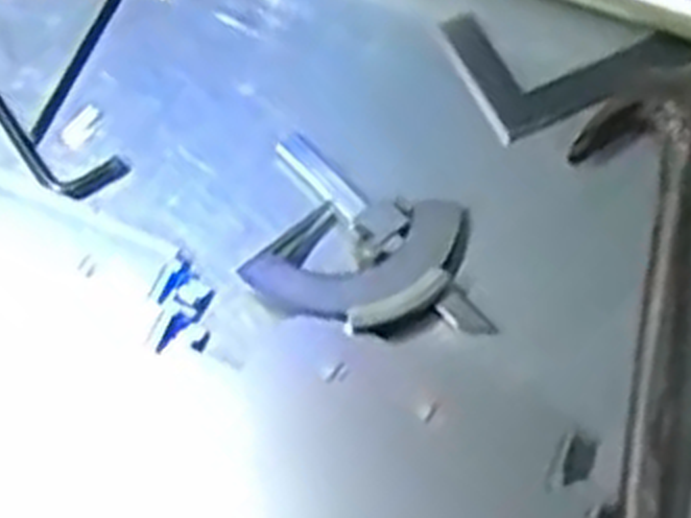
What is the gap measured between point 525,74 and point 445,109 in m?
0.050

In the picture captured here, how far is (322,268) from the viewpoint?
24.76 inches

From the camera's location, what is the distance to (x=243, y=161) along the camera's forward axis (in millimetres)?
664

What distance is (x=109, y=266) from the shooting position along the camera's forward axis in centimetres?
61.6

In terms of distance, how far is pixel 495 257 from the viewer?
0.649 meters

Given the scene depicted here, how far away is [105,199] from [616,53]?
11.64 inches

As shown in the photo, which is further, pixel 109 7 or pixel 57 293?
pixel 109 7

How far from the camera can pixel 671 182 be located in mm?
642

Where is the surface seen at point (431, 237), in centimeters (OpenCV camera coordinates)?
(4.5, -1.1, 64.4)

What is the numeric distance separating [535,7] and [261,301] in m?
0.241

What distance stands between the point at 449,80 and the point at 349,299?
15.0cm

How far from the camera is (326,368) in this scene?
0.594 metres

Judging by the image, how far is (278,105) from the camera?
0.681 metres

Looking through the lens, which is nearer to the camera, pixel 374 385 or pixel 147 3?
pixel 374 385

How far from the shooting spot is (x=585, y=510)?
57.7 cm

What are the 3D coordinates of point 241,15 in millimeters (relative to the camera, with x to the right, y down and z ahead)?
(-61, -141, 715)

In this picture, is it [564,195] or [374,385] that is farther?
[564,195]

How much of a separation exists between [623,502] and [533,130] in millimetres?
212

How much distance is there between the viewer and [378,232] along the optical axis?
0.638 m

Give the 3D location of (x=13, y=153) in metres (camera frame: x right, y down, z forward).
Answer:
(-0.183, -0.058, 0.671)

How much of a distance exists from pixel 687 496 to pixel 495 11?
29.2cm
